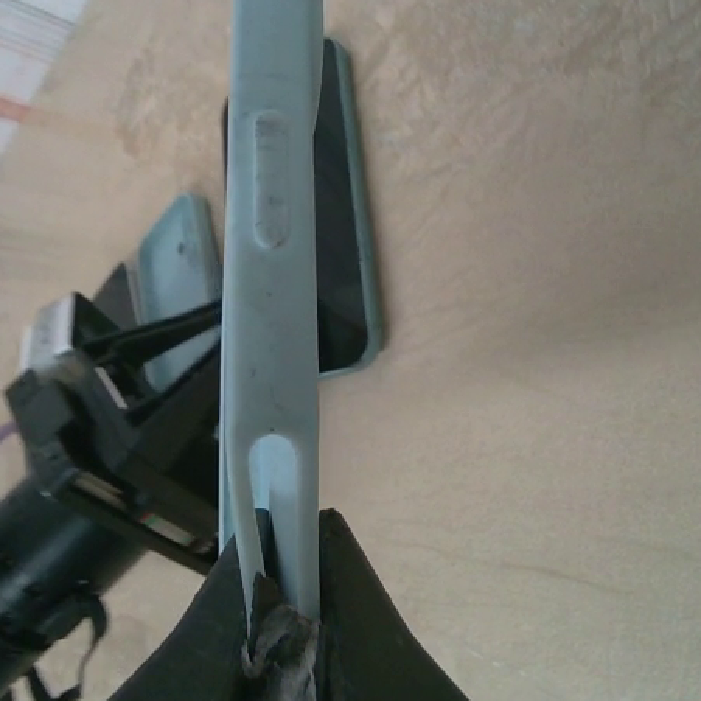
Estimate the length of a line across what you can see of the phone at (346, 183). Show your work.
Physical size ≈ 13.9 cm
Endpoints: (344, 48), (351, 370)
Size in the image = √((351 - 344)² + (370 - 48)²) = 322 px
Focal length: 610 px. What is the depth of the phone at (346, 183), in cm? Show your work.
Distance = focal length · physical size / size in the image = 610 · 13.9 / 322 = 26.3 cm
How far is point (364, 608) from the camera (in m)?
0.069
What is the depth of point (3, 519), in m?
0.221
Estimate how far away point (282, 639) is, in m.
0.069
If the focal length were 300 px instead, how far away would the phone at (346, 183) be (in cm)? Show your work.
Distance = focal length · physical size / size in the image = 300 · 13.9 / 322 = 13.0 cm
